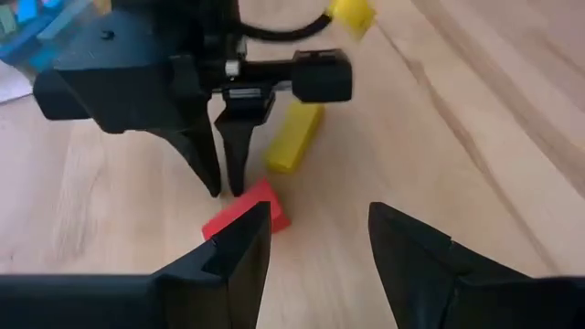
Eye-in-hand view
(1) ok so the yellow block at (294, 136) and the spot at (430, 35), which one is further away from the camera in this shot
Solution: The spot at (430, 35)
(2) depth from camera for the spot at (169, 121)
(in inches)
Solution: Approx. 5.2 inches
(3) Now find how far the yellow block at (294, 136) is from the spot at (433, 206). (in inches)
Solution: Approx. 4.4 inches
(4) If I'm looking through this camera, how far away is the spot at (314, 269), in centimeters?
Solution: Approx. 19.2 centimeters
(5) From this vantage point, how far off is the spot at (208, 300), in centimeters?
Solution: Approx. 4.9 centimeters
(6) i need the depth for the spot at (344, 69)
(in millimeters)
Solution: Approx. 153 millimeters
